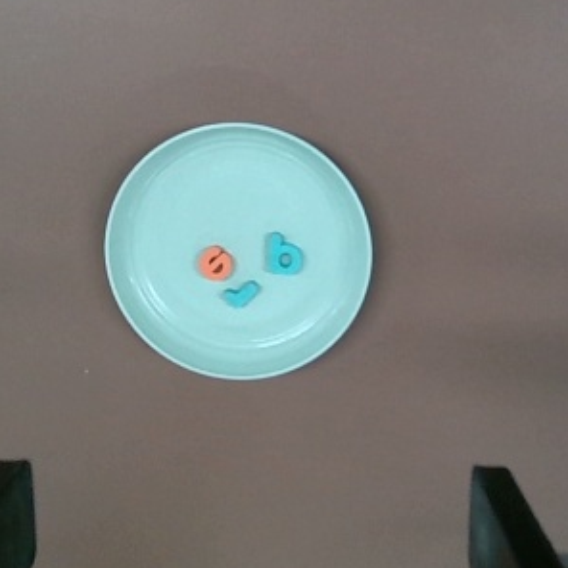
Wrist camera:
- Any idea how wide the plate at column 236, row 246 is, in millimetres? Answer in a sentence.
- From the image, the width of the plate at column 236, row 246 is estimated at 199 mm.
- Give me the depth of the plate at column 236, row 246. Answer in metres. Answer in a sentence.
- The plate at column 236, row 246 lies at roughly 0.572 m from the camera.
